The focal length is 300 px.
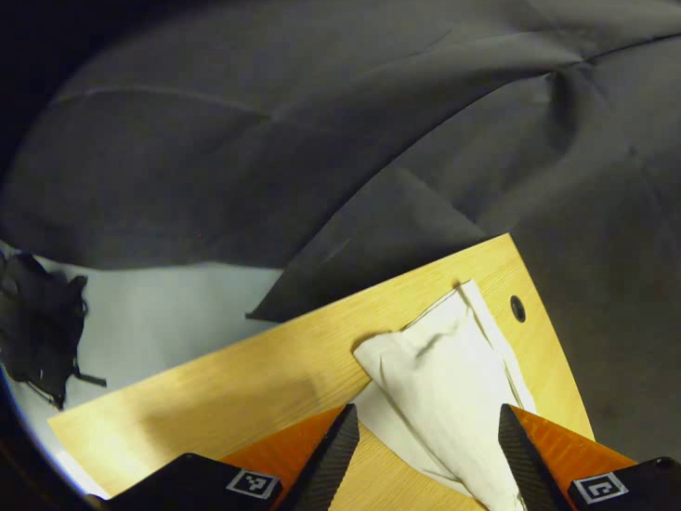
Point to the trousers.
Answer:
(449, 382)

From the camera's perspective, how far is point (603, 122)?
300 millimetres

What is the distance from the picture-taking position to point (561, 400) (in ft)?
1.328

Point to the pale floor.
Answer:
(170, 307)

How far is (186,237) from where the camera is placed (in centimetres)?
54.0

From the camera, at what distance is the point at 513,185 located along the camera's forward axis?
0.475m

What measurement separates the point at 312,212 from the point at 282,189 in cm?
9.8

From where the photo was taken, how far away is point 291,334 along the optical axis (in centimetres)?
20.6

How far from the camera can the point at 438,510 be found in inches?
6.59

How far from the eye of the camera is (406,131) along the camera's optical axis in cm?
43.4

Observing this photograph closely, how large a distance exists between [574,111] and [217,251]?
0.748 meters

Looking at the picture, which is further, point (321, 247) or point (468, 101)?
point (321, 247)

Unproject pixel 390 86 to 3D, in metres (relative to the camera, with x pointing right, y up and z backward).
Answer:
(0.046, 0.264, -0.346)

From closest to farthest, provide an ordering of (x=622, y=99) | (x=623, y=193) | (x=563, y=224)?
1. (x=622, y=99)
2. (x=623, y=193)
3. (x=563, y=224)

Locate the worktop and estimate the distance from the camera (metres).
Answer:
[255,382], 0.175 metres

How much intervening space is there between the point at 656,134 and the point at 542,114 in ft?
0.692

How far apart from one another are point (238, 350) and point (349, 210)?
409mm

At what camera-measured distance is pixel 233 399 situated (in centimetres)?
16.2

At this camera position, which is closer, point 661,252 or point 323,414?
point 323,414

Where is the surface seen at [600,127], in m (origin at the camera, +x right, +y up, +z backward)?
(0.395, 0.268, -0.309)
